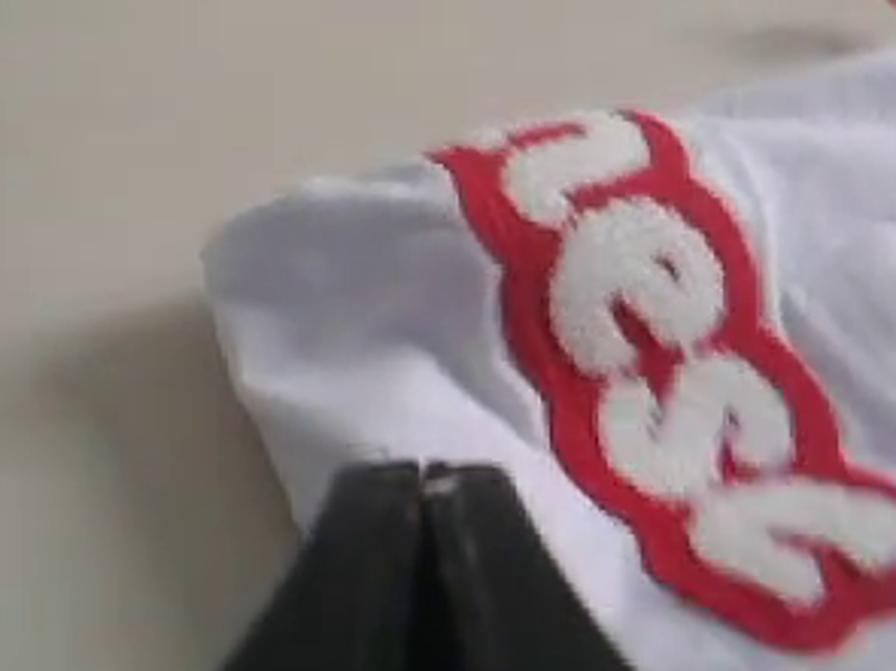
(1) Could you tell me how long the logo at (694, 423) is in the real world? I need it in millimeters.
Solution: Around 135 mm, longest side.
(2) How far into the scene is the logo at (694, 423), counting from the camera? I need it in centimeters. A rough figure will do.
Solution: I'd estimate 35 cm.
